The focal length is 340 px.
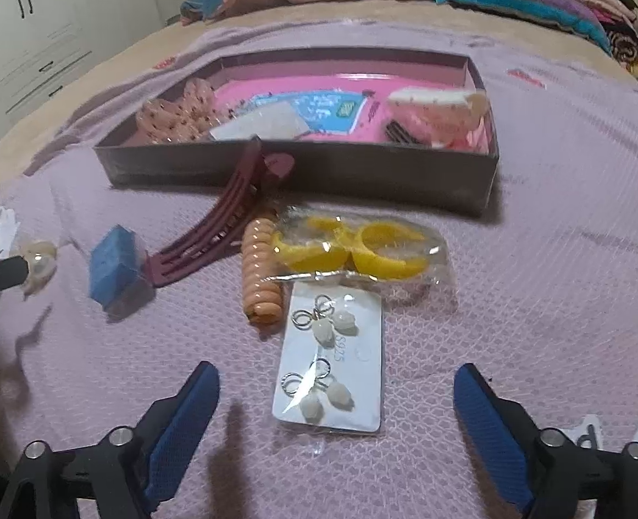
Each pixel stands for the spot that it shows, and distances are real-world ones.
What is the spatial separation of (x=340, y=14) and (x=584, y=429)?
968 millimetres

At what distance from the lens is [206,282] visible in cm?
17.0

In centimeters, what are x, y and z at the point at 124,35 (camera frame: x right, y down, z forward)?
(-151.9, -174.5, 184.9)

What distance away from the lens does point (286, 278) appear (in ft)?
0.492

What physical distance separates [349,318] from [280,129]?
17.0 centimetres

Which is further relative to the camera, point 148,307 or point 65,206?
point 65,206

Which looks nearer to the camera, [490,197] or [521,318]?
[521,318]

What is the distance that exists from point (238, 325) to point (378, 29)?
22.16 inches

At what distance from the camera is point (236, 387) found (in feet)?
0.429

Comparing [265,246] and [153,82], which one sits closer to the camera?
[265,246]

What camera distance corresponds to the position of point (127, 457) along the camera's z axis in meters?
0.061

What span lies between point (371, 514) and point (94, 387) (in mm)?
142

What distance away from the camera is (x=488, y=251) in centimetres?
15.8

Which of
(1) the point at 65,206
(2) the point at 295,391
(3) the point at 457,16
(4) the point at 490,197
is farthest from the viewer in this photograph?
(3) the point at 457,16

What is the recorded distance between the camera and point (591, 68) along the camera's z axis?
399 millimetres

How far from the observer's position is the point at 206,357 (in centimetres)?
14.1

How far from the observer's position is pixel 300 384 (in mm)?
121

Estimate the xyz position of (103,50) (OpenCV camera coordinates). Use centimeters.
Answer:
(-160.1, -155.5, 173.8)

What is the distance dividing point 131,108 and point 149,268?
326 mm

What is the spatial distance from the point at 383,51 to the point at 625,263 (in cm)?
31.3

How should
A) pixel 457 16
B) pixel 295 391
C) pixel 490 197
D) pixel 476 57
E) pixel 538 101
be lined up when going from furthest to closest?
pixel 457 16
pixel 476 57
pixel 538 101
pixel 490 197
pixel 295 391

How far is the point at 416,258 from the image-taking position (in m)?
0.142

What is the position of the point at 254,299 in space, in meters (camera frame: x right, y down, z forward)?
(-0.028, 0.017, 0.144)
